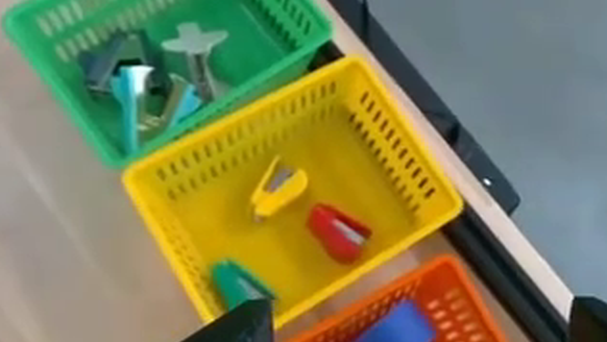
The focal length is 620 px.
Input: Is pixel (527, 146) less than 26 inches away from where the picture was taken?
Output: Nope.
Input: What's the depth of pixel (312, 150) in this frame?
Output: 16.0 inches.
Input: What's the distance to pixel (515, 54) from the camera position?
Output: 57.2 inches.
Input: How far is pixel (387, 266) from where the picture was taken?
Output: 15.0 inches.
